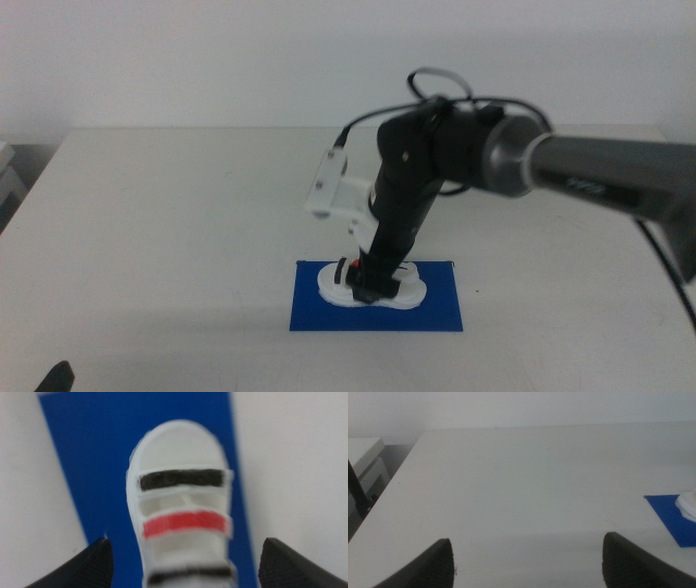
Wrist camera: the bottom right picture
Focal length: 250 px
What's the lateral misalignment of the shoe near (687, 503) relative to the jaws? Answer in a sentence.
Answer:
Measured left/right from the fingertips, the shoe near (687, 503) sits 0.218 meters to the right.
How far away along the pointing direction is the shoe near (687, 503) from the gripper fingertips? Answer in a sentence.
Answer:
The axial distance from the jaws to the shoe near (687, 503) is 0.199 meters.
